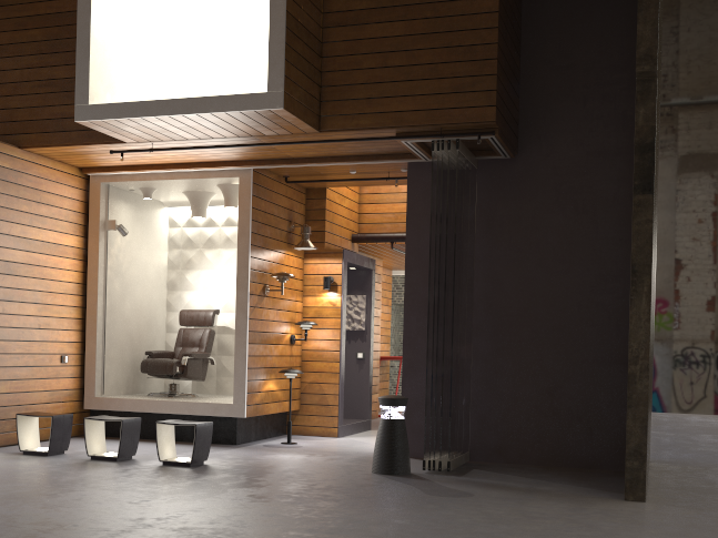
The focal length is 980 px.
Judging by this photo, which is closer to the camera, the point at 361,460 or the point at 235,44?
the point at 361,460

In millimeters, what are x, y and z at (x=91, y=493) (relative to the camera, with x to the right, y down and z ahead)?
(-1938, 1621, 6924)

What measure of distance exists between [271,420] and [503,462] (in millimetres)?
3100

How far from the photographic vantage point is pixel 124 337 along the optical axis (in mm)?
11629

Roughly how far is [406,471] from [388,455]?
0.22m

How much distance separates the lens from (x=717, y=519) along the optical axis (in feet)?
22.2

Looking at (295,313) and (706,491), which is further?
(295,313)

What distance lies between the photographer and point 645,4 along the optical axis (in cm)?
760

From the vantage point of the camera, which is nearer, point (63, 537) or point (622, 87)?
point (63, 537)

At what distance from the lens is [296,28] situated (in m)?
8.55

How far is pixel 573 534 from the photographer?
19.7 feet

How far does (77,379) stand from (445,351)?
178 inches

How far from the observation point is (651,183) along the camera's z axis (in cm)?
764

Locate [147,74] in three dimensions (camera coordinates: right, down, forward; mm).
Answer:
(-2095, -1912, 9777)

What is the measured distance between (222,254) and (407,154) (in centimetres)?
348

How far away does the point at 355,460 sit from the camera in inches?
375

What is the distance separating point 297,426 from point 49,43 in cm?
528

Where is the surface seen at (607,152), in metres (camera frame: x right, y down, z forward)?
(2.37, -1.10, 9.73)

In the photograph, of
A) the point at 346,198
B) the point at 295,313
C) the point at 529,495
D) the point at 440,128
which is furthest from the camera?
the point at 346,198

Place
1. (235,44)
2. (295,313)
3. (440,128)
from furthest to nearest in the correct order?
(295,313) > (235,44) > (440,128)

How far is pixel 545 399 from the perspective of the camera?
31.8 ft

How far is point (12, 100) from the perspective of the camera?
10.1 metres

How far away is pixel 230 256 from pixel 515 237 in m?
4.06
